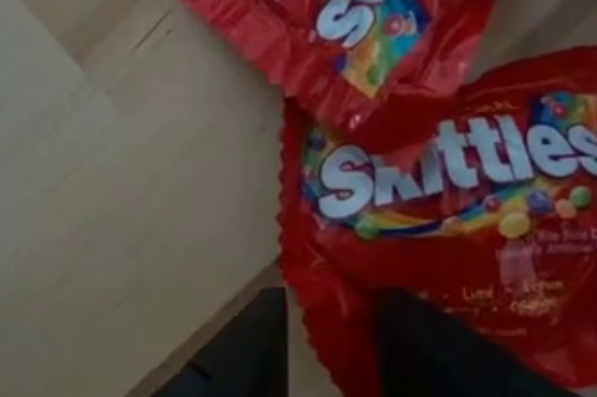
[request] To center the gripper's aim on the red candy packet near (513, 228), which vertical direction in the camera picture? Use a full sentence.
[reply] Per the wrist feed, pointing the jaws at the red candy packet near (513, 228) needs a move up.
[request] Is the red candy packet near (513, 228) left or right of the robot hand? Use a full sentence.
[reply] The red candy packet near (513, 228) is positioned to the gripper's right.
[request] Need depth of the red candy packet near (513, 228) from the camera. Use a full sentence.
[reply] The depth of the red candy packet near (513, 228) is 98 mm.
